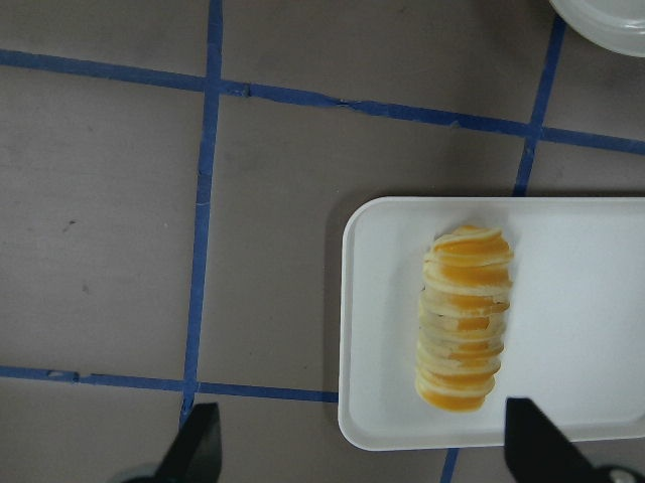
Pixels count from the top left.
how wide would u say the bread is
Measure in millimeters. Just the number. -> 62
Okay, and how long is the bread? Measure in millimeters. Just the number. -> 142
